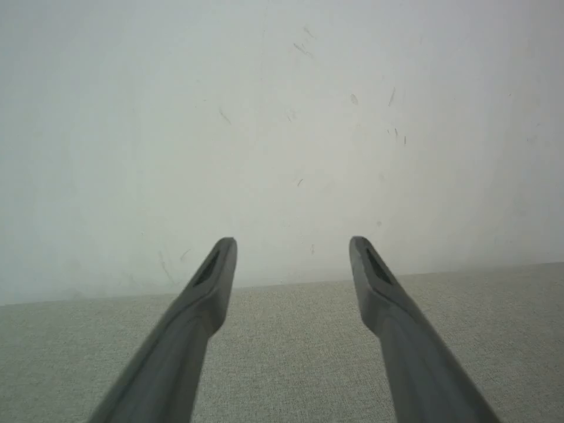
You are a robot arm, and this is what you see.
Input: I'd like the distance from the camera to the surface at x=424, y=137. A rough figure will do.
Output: 48 cm.
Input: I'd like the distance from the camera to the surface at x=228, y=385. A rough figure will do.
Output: 25 cm.
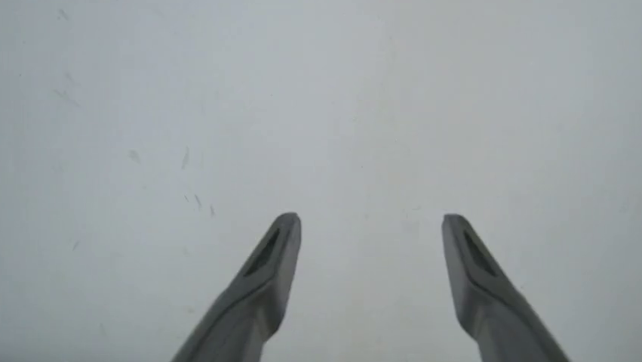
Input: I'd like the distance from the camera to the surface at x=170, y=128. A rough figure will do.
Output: 47 cm.
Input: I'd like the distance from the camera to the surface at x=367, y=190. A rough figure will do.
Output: 47 cm.
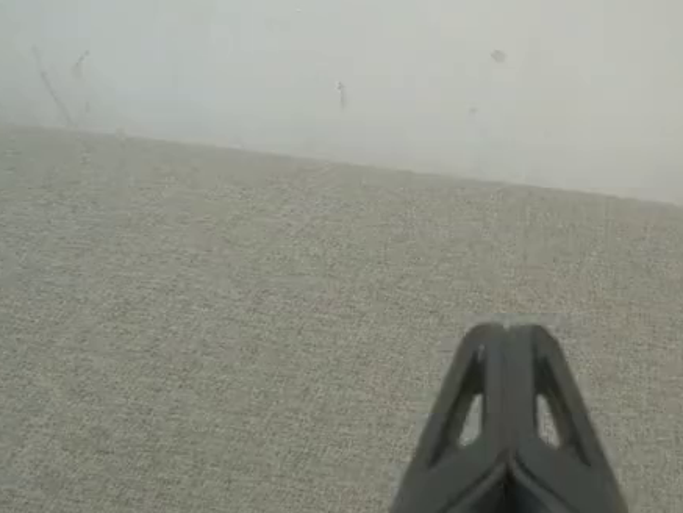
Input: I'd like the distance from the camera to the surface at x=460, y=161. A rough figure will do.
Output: 63 cm.
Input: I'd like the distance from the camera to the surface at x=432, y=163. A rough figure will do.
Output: 64 cm.
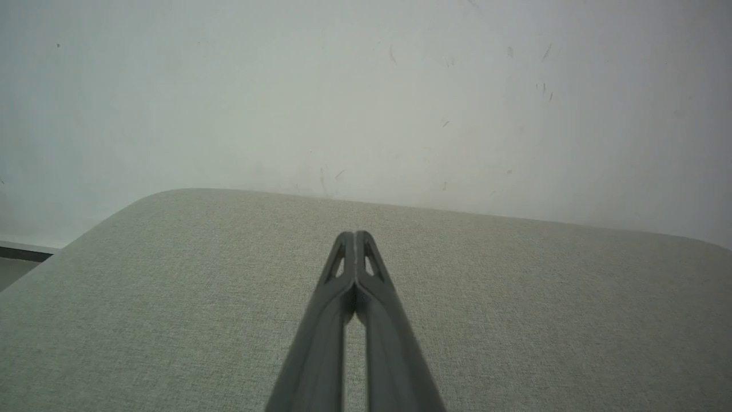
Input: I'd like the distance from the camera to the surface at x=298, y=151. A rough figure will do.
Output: 59 cm.
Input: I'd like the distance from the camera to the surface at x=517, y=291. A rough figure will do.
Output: 29 cm.
